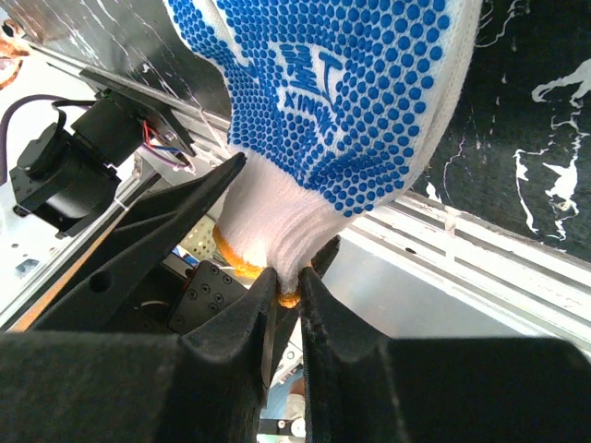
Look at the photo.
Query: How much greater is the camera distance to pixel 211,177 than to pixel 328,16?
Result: 2.2 in
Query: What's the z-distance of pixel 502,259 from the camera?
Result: 6.8 in
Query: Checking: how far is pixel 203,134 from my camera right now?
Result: 13.0 in
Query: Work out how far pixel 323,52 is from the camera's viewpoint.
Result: 4.7 in
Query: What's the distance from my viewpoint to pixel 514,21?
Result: 3.4 in
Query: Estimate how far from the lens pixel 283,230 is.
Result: 5.8 in
